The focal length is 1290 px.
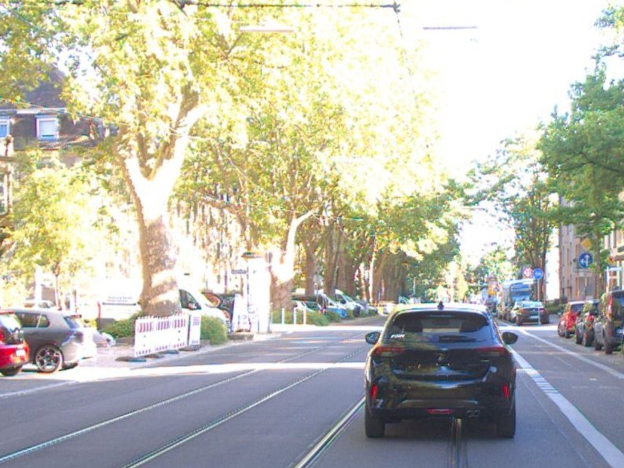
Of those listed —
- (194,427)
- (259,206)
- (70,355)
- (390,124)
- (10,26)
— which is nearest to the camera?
(194,427)

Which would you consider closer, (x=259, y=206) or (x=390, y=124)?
(x=390, y=124)

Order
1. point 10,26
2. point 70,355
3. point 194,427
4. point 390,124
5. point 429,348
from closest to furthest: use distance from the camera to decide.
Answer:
point 429,348
point 194,427
point 70,355
point 10,26
point 390,124

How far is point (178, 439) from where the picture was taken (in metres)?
14.9

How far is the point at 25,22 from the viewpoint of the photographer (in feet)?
136

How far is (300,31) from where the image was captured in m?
43.4

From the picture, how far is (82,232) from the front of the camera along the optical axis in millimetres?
64371

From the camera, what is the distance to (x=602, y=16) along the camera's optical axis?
3455 centimetres

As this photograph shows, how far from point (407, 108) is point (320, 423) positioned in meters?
61.1

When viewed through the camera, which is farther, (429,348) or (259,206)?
(259,206)

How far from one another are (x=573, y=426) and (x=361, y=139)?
59.0 metres

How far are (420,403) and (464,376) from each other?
0.56 m

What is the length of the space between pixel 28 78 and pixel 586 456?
33.5m

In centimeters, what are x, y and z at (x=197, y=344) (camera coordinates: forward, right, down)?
(4440, -380, 358)

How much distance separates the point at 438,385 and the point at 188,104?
117ft

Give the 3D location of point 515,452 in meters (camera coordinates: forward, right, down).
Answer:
(13.02, 2.07, 2.13)

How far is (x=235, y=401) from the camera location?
20420mm

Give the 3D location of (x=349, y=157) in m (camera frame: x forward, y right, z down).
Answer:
(76.88, 2.27, -4.29)

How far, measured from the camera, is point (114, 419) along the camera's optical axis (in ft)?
58.5

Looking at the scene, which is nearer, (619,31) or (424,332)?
(424,332)

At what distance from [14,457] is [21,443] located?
1431 millimetres

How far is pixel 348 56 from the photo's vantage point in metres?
49.7

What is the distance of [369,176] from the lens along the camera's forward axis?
247 feet
